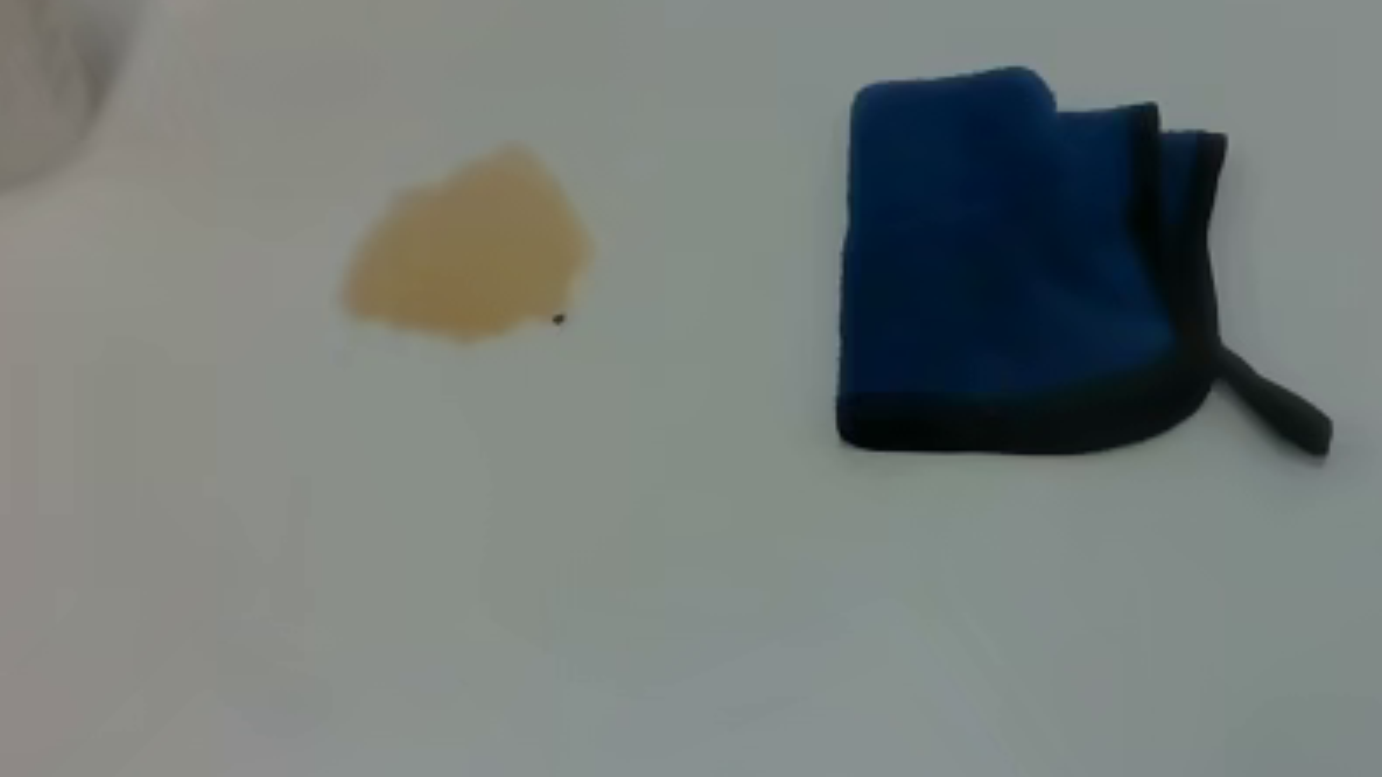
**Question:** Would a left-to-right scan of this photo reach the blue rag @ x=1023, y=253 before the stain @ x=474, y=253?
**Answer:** no

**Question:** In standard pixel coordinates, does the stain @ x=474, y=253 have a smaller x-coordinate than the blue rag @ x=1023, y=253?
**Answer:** yes

